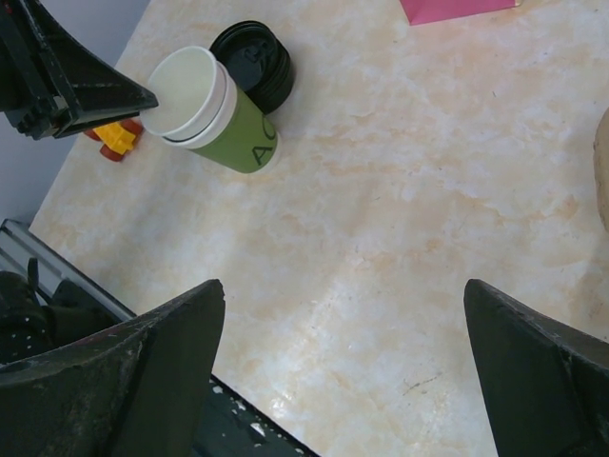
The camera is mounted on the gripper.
Question: What does the green paper cup measure lengthwise (cm)?
Answer: About 13.3 cm.

Question: With the gripper opened to 4 cm, will the green paper cup fit between the fingers?
Answer: No

Question: What is the distance between the green paper cup seen at (207, 121) and the black lid seen at (246, 48), measured point to point (cm)?
Answer: ~16.2 cm

